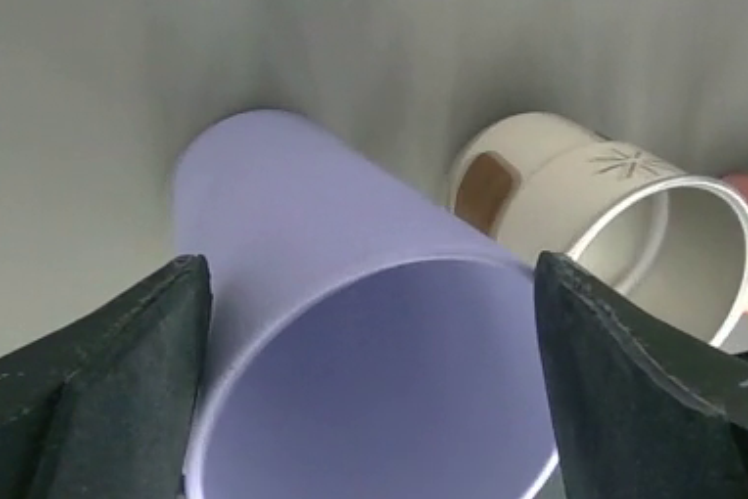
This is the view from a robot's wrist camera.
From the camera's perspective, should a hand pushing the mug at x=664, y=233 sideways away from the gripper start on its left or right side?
left
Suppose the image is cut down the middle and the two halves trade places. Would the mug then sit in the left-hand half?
yes
